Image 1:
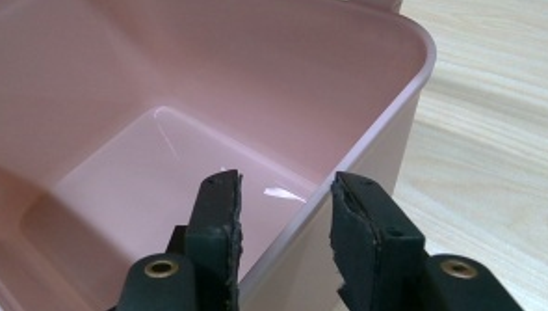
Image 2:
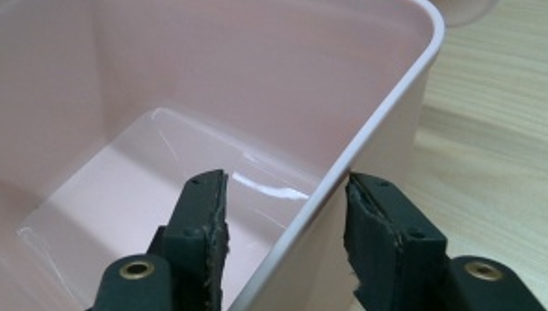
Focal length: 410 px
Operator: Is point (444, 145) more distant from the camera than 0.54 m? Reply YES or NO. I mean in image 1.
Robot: NO
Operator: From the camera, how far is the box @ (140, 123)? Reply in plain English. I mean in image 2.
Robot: Looks like 0.298 m.
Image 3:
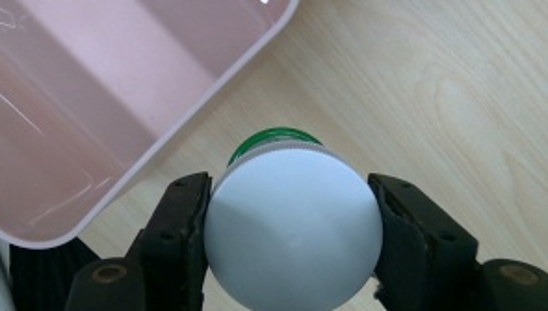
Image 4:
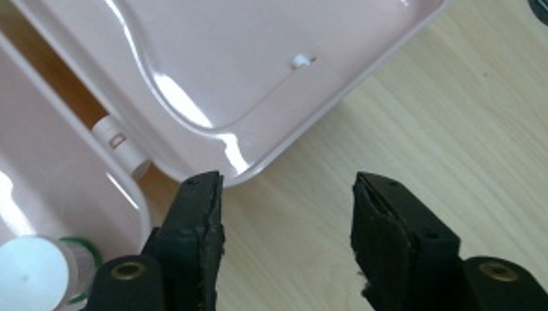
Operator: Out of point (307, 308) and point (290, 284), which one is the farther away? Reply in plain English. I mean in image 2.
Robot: Point (307, 308), it's more distant.
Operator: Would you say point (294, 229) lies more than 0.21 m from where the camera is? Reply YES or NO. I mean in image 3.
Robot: NO
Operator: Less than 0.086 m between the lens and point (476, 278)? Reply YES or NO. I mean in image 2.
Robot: YES
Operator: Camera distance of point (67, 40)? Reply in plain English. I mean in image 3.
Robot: Close to 0.262 m.
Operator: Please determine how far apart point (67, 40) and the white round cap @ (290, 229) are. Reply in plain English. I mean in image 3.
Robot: approx 0.243 m
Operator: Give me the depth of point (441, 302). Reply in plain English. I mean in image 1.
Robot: Roughly 0.062 m.
